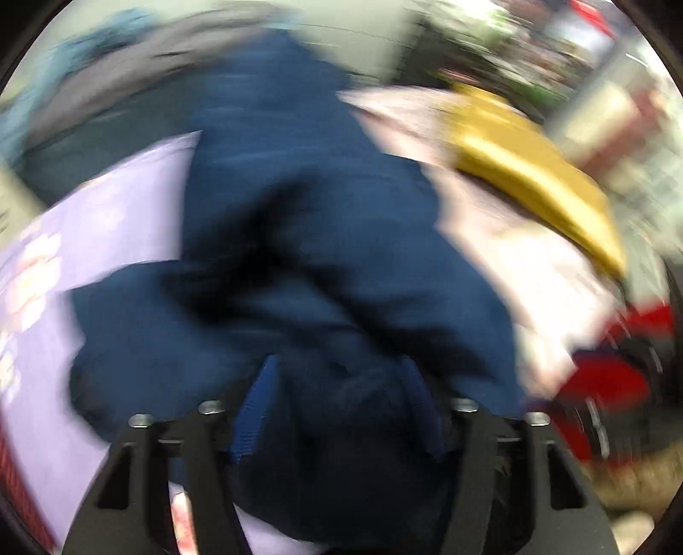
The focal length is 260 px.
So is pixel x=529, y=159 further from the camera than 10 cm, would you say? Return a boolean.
True

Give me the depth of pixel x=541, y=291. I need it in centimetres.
Around 38.1 cm.

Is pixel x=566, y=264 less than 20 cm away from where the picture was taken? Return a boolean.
False

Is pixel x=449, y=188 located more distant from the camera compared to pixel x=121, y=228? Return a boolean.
True

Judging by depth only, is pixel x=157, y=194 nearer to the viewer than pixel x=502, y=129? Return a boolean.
True

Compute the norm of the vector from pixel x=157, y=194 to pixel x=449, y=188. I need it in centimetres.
49.2 cm

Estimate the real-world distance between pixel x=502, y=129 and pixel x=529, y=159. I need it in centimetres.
Roughly 8.2 cm.

